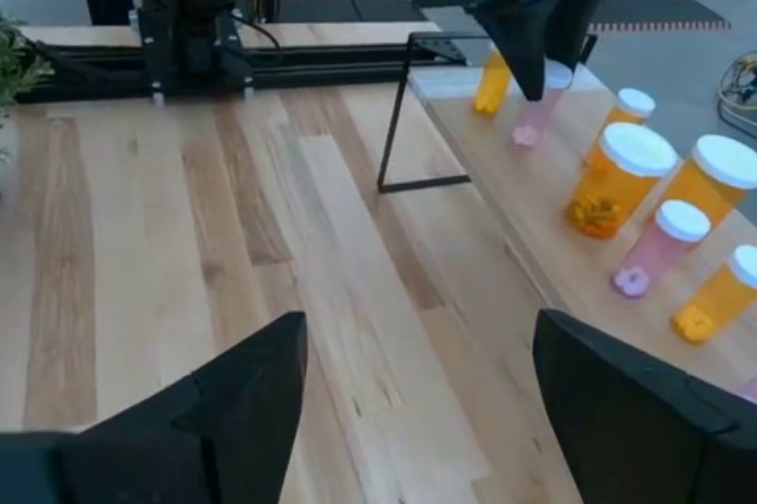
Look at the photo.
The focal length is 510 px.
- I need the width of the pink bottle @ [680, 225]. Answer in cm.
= 2.4
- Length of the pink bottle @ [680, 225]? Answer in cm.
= 6.6
